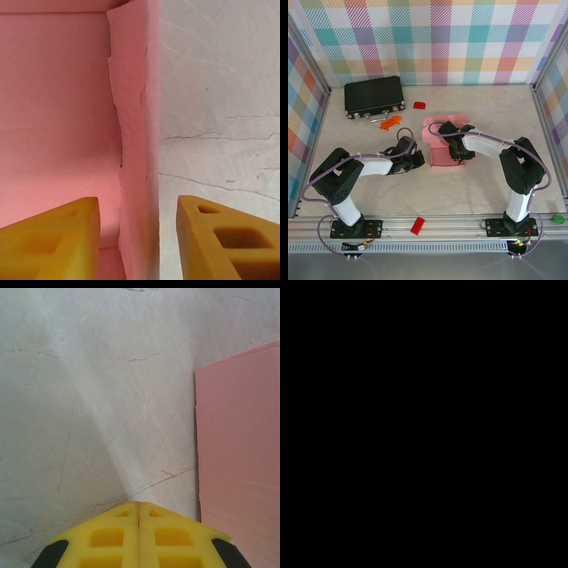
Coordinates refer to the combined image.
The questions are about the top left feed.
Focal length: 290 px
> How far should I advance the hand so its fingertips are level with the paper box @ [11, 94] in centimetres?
2.9
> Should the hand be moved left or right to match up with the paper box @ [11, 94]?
left
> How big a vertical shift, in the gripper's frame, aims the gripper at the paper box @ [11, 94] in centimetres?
2.8 up
